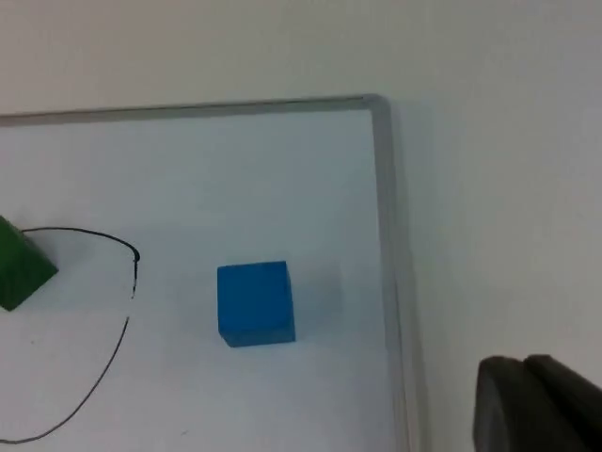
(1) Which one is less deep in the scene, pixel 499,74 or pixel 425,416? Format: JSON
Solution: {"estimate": "pixel 425,416"}
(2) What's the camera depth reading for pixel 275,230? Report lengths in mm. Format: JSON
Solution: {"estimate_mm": 467}
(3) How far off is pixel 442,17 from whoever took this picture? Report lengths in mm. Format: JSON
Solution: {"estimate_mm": 541}
